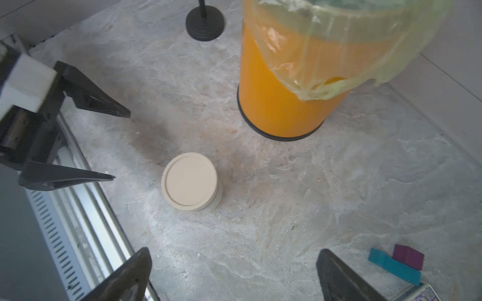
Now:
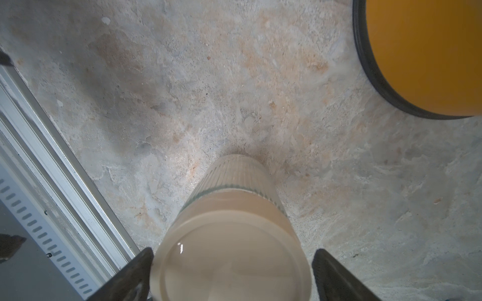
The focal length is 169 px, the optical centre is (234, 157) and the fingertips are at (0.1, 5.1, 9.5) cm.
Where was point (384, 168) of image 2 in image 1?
[282, 168]
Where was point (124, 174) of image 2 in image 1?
[137, 205]
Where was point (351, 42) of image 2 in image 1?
[243, 120]
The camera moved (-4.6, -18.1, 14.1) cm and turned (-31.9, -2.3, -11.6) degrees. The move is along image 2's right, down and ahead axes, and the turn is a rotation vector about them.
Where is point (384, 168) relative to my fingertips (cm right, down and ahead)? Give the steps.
Same point in image 1: (282, 168)
Lens distortion: small
Corrected for the turn = (282, 168) rotated by (31.9, 2.3, 11.6) degrees = (302, 79)
Parallax in y = 79 - 168 = -89 px
Pixels from centre = 79 - 157 = -78 px
Depth = (focal length * move down - pixels from centre * move ahead) / parallax = (169 * (-18.1) - (-78) * 14.1) / (-89) = (-3058.9 - (-1099.8)) / (-89) = -1959.1 / (-89) = 22.0 cm
Right of the camera = (x - centre x) * depth / focal length = (384 - 234) * 22.0 / 169 = 19.5 cm
Down from the camera = (y - centre y) * depth / focal length = (168 - 157) * 22.0 / 169 = 1.4 cm
Offset = (right, down, depth) - fingertips = (19.5, 1.4, 22.0) - (0.1, 5.1, 9.5) = (19.4, -3.7, 12.5) cm
Between the fingers? no
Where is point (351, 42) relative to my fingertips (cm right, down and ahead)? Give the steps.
Same point in image 1: (243, 120)
Lens distortion: small
Corrected for the turn = (243, 120) rotated by (31.9, 2.3, 11.6) degrees = (276, -2)
Parallax in x = 276 - 351 = -75 px
Pixels from centre = 276 - 234 = 42 px
Depth = (focal length * move right - pixels from centre * move ahead) / parallax = (169 * (-4.6) - 42 * 14.1) / (-75) = (-777.4 - 592.2) / (-75) = -1369.6 / (-75) = 18.3 cm
Right of the camera: about 12.6 cm
Down from the camera: about -11.7 cm
Offset = (right, down, depth) - fingertips = (12.6, -11.7, 18.3) - (0.1, 5.1, 9.5) = (12.5, -16.8, 8.8) cm
Between the fingers? no
